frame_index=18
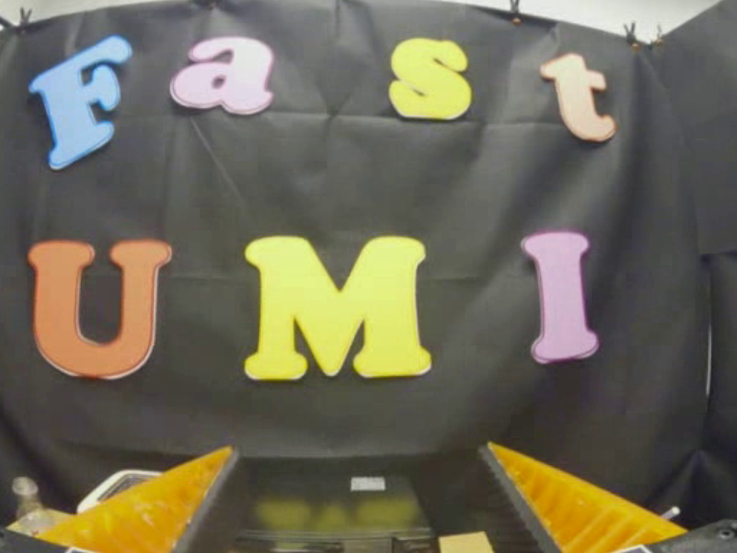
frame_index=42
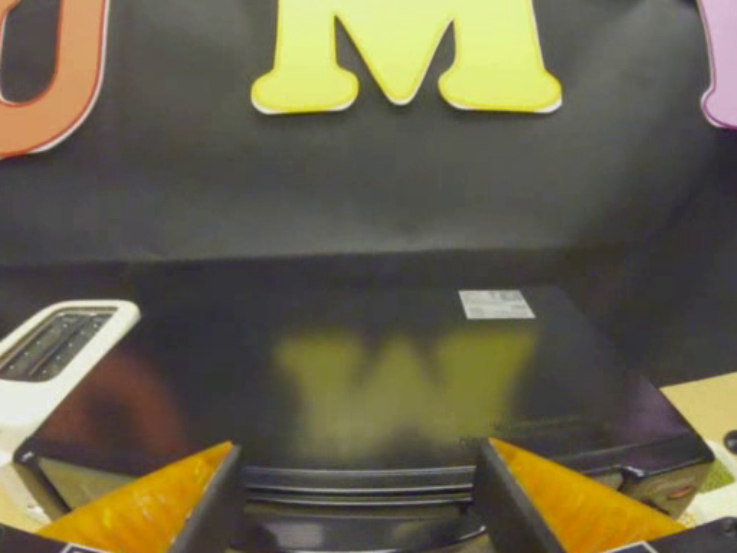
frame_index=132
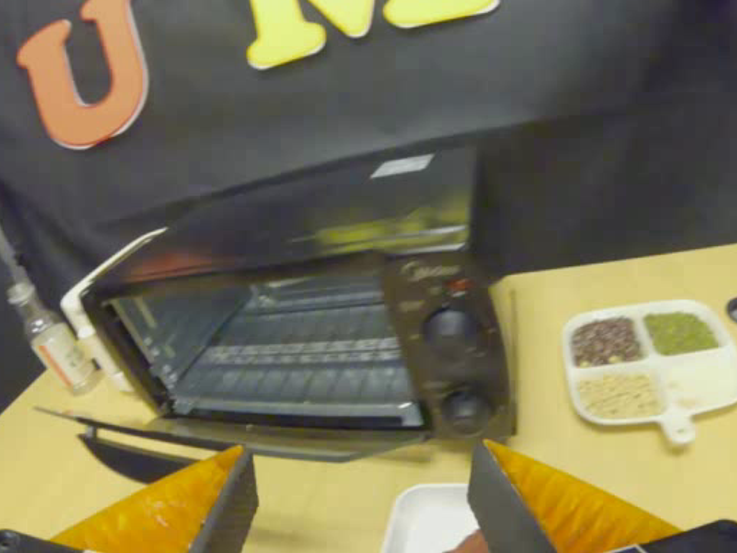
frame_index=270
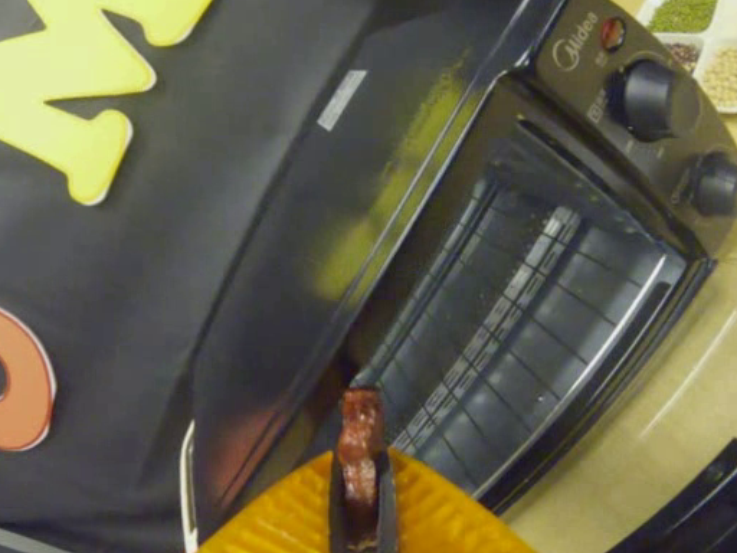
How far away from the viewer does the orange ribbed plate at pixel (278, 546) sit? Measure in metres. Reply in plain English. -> 0.081 m, roughly.
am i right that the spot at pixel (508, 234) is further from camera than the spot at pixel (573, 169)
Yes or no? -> Yes.
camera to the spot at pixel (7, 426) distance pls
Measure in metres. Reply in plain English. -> 0.488 m, roughly.
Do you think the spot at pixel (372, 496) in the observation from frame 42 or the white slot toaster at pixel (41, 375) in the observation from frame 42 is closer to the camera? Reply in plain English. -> Closer: the spot at pixel (372, 496) in the observation from frame 42
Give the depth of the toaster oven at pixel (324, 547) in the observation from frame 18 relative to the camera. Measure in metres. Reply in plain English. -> Estimated at 0.432 m.
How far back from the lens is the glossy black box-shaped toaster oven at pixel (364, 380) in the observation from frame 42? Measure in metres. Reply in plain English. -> Close to 0.233 m.
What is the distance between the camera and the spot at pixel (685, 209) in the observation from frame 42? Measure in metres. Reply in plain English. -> About 0.520 m from the camera.
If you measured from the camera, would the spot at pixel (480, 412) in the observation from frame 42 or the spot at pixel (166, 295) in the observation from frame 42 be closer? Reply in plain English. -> It looks like the spot at pixel (480, 412) in the observation from frame 42 is nearer.
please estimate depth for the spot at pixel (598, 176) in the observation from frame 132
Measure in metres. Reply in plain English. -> The depth is 0.565 m.
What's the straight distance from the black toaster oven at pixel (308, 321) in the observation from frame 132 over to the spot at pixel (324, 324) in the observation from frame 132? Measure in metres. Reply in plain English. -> Roughly 0.023 m.
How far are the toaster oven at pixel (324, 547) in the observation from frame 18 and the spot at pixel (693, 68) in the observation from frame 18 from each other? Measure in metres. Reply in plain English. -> Roughly 1.467 m.
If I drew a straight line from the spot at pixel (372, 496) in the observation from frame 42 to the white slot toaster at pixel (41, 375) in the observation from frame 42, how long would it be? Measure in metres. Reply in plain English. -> Around 0.276 m, point to point.
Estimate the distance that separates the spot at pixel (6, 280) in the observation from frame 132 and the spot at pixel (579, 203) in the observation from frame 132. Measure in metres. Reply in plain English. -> Just about 1.197 m.
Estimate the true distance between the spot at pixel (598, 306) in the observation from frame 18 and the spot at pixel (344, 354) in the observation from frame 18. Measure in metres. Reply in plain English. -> Estimated: 0.557 m.
